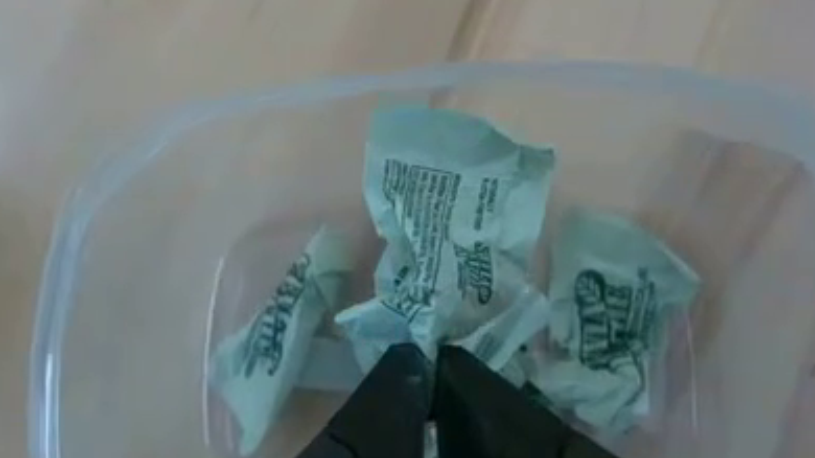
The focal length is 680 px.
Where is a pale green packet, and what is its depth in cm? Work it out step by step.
Location: (623, 283)
Edges: (569, 408), (640, 229)
Size in pixels = sqrt((640 - 569)^2 + (408 - 229)^2) = 193 px
True size: about 4.2 cm
Distance from the camera = focal length * true size / size in pixels = 680 * 4.2 / 193 = 14.8 cm
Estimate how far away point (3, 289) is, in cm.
18.4
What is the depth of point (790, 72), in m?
0.159
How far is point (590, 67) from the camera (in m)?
0.168
